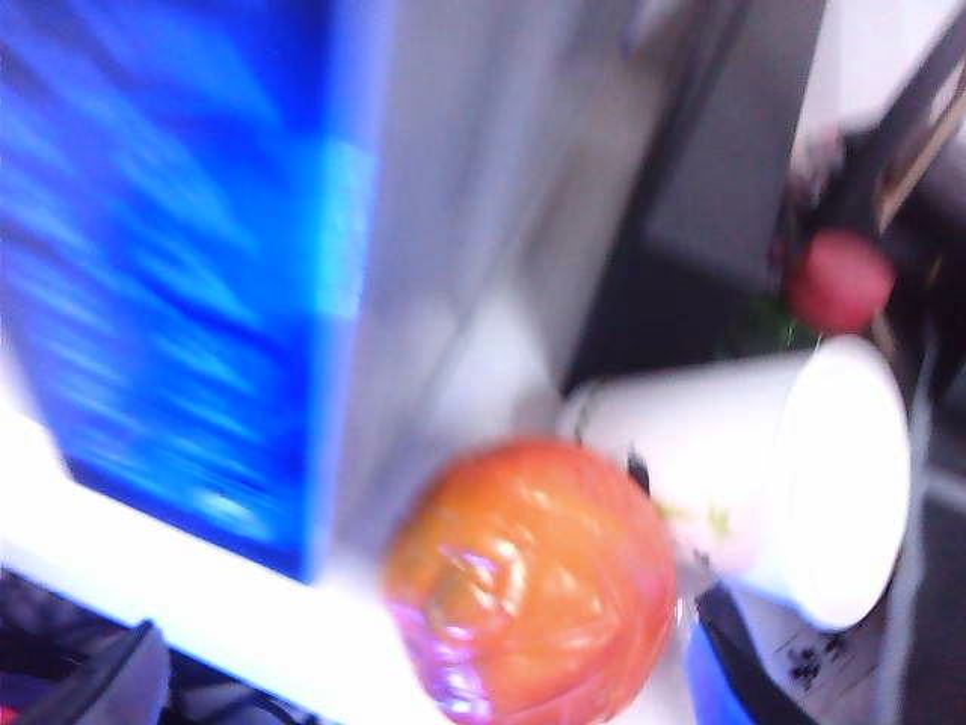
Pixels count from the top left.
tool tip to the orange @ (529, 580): 6.3 cm
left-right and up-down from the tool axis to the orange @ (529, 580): 1.6 cm to the right, 4.2 cm down
